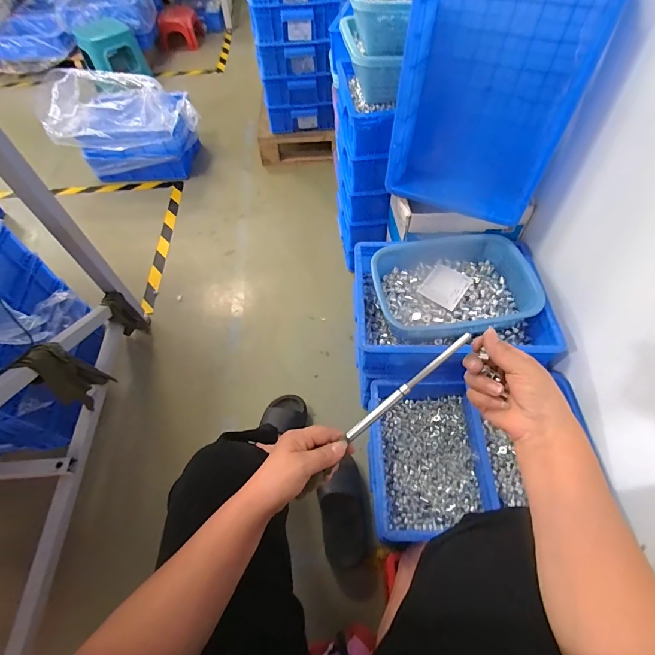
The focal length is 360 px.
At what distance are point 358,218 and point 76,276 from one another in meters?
1.19

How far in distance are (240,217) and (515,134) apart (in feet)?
3.10

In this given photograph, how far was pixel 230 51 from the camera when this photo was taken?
2.22 meters

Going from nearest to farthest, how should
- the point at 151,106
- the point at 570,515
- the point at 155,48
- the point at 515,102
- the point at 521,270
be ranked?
the point at 570,515 → the point at 515,102 → the point at 521,270 → the point at 151,106 → the point at 155,48

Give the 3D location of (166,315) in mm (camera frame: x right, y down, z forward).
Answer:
(-517, -38, 1152)

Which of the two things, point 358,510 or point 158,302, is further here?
point 158,302

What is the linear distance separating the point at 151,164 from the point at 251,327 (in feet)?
2.97

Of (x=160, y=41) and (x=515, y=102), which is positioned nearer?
(x=515, y=102)

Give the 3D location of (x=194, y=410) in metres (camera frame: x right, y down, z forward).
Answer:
(-0.352, 0.219, 0.946)

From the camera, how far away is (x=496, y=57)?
26.75 inches

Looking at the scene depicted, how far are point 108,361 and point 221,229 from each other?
62.2cm

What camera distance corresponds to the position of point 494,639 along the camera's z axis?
13.98 inches

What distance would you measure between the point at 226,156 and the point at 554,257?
1386 mm

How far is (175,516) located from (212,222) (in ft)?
3.74

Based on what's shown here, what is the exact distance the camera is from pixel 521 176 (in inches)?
30.60

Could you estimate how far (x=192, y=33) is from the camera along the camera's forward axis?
2.20 meters

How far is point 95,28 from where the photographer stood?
1800 mm

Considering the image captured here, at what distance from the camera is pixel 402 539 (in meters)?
0.62

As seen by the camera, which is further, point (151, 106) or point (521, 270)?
point (151, 106)

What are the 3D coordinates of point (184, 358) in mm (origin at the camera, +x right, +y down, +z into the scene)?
(-414, 89, 1035)

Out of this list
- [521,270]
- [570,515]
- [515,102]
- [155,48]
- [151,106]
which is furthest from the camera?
[155,48]

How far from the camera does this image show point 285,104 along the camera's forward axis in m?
1.42

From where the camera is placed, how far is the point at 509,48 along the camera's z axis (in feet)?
2.17
